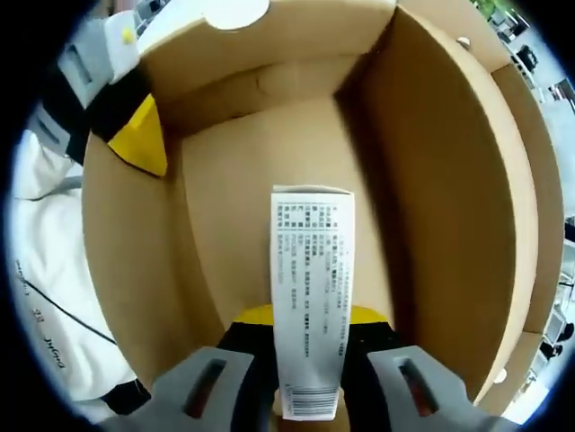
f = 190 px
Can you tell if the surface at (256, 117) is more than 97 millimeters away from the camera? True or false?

True

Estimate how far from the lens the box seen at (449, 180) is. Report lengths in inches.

2.7

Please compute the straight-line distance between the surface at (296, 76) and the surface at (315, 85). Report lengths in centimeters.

2.1

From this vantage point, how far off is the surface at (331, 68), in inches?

3.7

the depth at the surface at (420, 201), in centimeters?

10.0

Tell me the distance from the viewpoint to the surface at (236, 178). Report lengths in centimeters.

12.4

